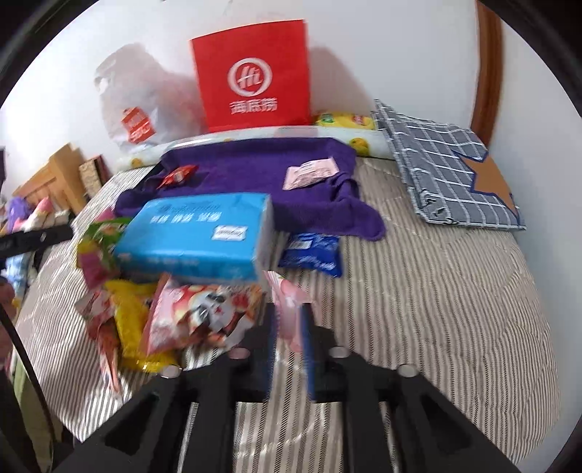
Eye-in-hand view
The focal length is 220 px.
The blue tissue pack located at column 308, row 250 has a width of 5.6 cm.
When the pink packet located at column 310, row 173 and the purple towel located at column 330, row 206 are compared by distance to the camera, the closer is the purple towel.
Checking the blue tissue pack located at column 308, row 250 against the red paper bag, the one with less depth is the blue tissue pack.
